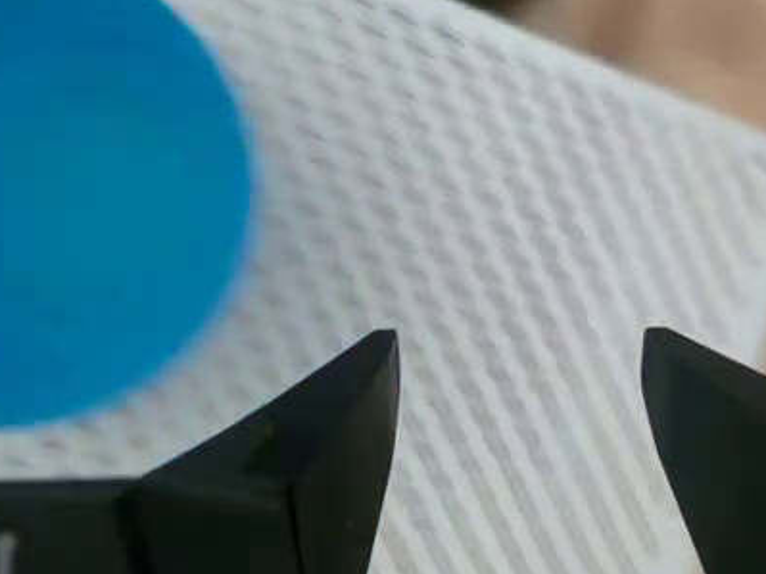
[request] From the camera's view, to reach the plain blue mini bowl at (x=52, y=162), which way must the white perforated box at (x=523, y=210) travel horizontally?
[reply] left
[request] robot gripper, avoid the plain blue mini bowl at (x=52, y=162): which vertical image direction?
[reply] down
